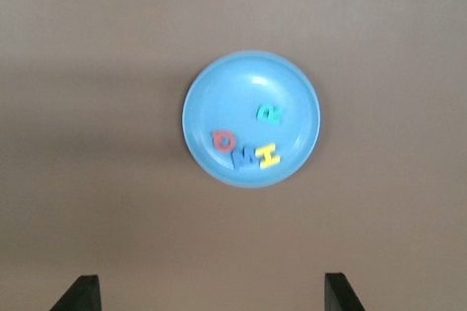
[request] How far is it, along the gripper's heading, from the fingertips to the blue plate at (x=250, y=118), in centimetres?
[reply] About 41.2 cm.
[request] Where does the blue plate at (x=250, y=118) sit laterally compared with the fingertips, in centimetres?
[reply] 3.2 cm right.
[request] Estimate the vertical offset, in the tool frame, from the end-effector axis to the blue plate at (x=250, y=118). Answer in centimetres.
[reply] 4.5 cm up.
